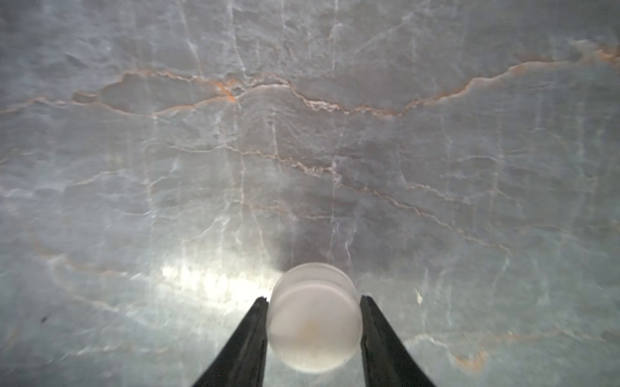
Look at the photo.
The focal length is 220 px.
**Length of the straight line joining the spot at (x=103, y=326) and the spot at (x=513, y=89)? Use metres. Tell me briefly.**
~0.232 m

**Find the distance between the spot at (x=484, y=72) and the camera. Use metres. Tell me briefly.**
0.092 m.

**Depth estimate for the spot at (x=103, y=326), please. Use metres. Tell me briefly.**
About 0.120 m from the camera.

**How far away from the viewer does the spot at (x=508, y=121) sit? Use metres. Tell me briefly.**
Estimated at 0.095 m.

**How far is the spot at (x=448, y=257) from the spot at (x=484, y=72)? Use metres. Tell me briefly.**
I'd say 0.080 m.

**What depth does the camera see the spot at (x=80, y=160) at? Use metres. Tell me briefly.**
0.103 m or so.

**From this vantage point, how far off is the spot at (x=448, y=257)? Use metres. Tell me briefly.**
The depth is 0.107 m.

